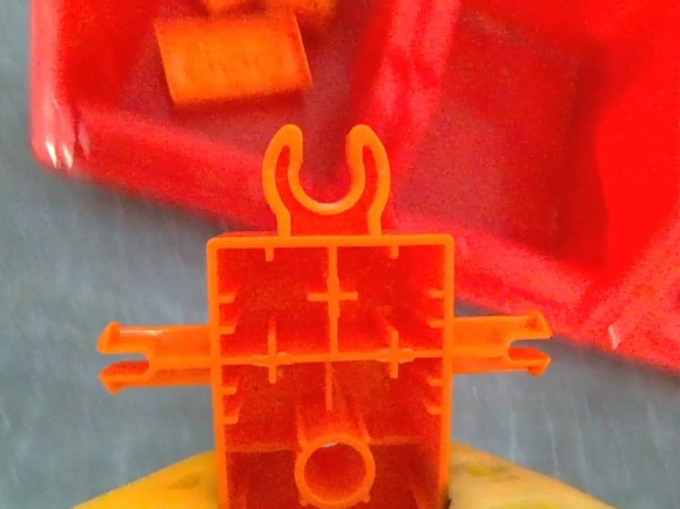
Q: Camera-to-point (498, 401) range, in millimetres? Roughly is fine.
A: 246
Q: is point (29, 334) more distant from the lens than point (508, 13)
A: No.
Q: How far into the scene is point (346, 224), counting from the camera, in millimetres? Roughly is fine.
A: 79
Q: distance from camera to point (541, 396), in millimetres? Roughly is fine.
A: 252
